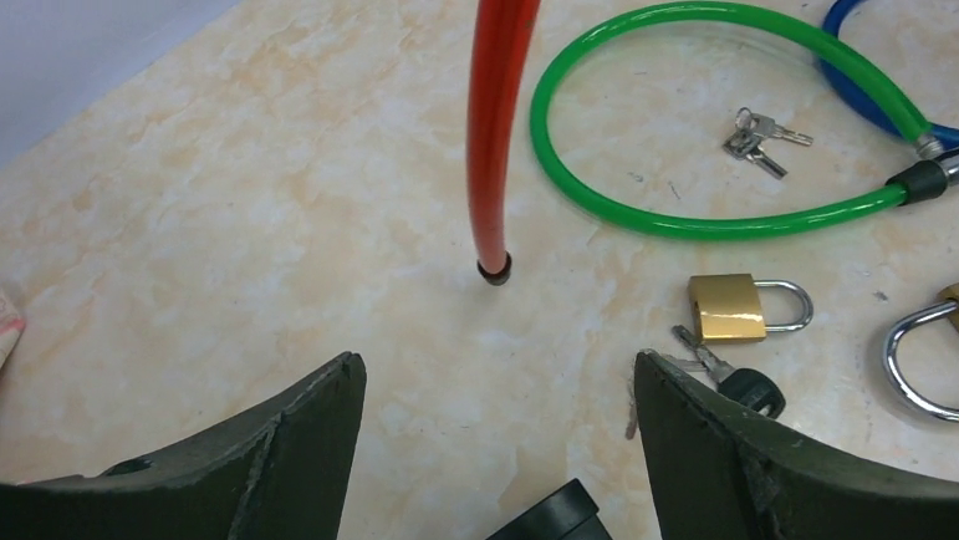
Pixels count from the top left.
Which lies nearer to the arm's fingertips, the brass padlock at (725, 301) or the small key at (751, 121)?

The brass padlock.

